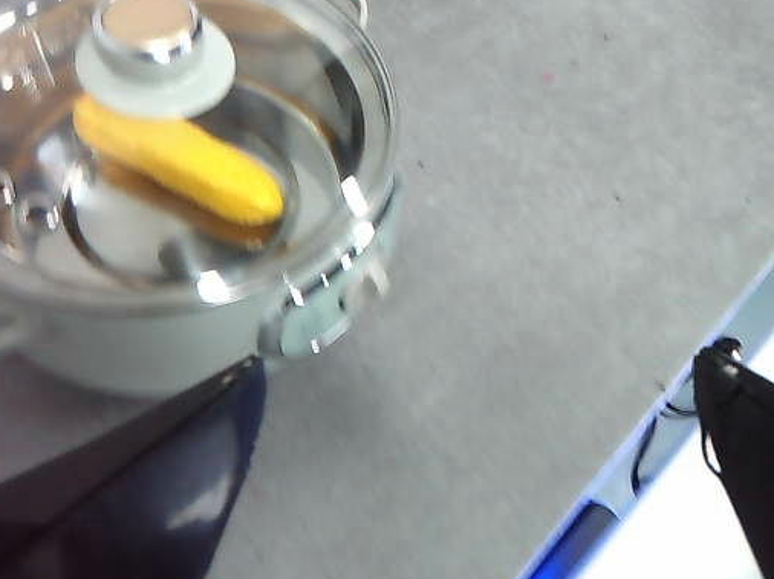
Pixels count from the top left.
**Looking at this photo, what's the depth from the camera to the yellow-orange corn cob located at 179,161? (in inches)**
About 16.0 inches

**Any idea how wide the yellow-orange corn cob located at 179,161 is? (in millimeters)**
About 43 millimeters

